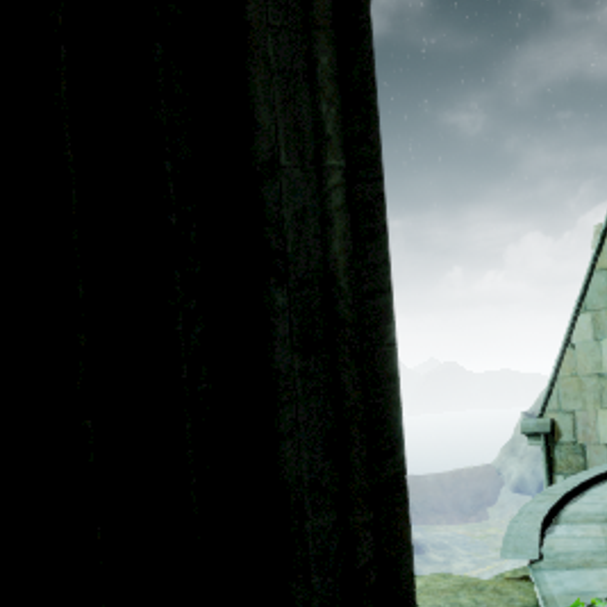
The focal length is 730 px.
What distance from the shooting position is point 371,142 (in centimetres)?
319

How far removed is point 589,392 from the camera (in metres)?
8.32

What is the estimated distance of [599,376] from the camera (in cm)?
824

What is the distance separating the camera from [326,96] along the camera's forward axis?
3.01m

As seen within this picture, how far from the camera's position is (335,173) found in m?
2.97

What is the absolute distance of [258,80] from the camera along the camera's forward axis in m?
2.95

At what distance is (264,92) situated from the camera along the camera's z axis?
2962 mm

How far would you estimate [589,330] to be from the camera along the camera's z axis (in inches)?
329

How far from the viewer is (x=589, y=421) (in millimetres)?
8307
